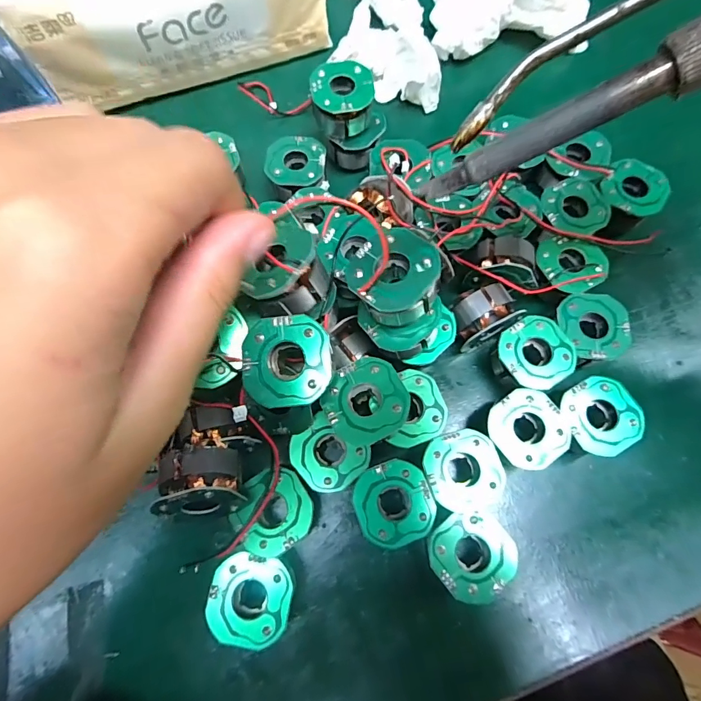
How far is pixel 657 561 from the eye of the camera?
171 millimetres

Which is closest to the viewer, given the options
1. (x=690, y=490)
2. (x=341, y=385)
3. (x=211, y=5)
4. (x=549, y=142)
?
(x=549, y=142)

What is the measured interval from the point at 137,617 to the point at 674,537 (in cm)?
22.7

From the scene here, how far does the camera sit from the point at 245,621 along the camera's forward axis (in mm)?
149

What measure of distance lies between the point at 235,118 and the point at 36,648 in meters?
0.278

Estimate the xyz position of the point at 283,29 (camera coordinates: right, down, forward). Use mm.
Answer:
(-38, -182, 234)

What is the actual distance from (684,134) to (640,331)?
0.133 m

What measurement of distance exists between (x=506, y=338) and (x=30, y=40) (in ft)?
0.859

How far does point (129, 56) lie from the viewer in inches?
8.54

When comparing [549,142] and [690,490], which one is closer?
[549,142]

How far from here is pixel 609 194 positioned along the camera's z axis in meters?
0.199

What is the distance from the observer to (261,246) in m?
0.100

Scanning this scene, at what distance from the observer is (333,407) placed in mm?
152

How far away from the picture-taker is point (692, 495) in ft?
0.587

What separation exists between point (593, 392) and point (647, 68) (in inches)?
4.84

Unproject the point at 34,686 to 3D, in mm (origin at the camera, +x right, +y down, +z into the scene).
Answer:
(-125, 133, 163)

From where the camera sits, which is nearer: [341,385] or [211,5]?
[341,385]

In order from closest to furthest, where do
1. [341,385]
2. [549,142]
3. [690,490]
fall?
[549,142] → [341,385] → [690,490]

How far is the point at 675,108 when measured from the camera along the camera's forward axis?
23.8 cm

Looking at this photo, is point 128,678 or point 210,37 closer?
point 128,678

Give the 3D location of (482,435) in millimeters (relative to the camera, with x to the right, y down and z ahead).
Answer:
(54, 35, 168)

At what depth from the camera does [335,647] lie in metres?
0.164

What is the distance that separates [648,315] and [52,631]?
0.990 feet
